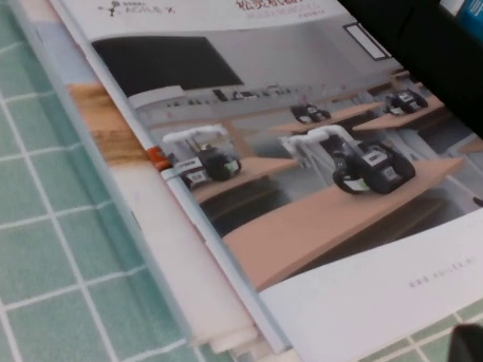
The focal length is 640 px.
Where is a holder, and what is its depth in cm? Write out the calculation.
Pixel: (454, 59)
Edges: (435, 94), (482, 43)
Size in pixels = √((482 − 435)² + (94 − 43)²) = 69 px
Physical size ≈ 5.1 cm
Distance = focal length × physical size / size in pixels = 640 × 5.1 / 69 = 47.3 cm
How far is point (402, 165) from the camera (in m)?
0.392
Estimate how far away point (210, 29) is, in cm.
44.6
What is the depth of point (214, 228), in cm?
32.0
